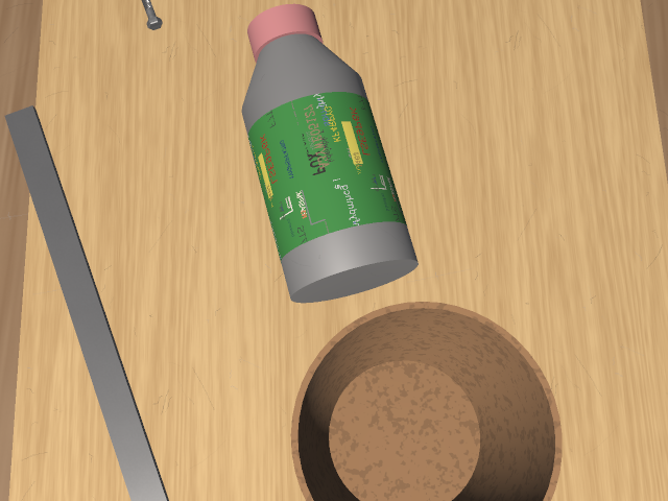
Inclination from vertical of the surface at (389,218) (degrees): 46 deg
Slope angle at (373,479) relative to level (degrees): 0 deg
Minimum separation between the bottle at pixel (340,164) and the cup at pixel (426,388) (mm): 22 mm
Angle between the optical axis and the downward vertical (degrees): 14 deg
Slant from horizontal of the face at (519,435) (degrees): 83 deg
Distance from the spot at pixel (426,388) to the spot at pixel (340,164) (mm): 97 mm
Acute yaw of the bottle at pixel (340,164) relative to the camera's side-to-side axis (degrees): 75 deg
